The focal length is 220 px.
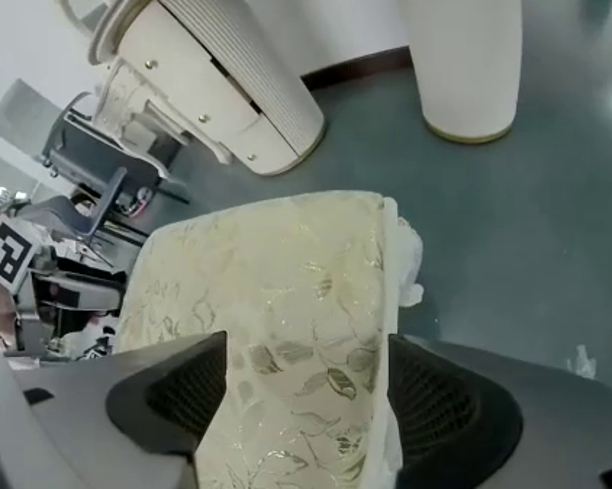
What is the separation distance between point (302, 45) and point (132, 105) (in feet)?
2.92

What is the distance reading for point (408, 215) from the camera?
538mm

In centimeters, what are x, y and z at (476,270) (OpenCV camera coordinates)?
(37.3, 6.1, 41.2)

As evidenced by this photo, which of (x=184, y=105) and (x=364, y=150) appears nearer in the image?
(x=184, y=105)

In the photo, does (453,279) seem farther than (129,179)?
No

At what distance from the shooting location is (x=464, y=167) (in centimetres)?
49.2

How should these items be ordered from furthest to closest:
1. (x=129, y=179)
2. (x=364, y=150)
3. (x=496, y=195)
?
1. (x=129, y=179)
2. (x=364, y=150)
3. (x=496, y=195)

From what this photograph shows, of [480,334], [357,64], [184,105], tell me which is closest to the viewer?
[480,334]

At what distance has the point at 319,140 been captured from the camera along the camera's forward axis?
0.80 m

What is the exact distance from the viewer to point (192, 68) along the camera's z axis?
1.458 ft

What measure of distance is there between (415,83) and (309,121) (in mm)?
449

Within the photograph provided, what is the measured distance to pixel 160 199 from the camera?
1.57 m

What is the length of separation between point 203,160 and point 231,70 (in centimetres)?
101.3

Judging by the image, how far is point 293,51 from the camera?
32.00 inches

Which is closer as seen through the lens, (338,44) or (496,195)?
(496,195)

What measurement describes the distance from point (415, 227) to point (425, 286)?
151 mm

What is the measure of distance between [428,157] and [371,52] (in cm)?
58.2

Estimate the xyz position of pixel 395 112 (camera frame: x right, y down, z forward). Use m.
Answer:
(0.322, -0.469, 0.677)

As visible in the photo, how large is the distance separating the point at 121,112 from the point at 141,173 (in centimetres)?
78.7

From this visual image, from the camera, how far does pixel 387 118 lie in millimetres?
684

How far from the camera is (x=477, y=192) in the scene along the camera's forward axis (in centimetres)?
45.8

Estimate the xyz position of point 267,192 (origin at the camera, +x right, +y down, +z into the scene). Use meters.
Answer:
(-0.155, -0.211, 0.861)

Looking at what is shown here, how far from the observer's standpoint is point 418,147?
1.922 ft
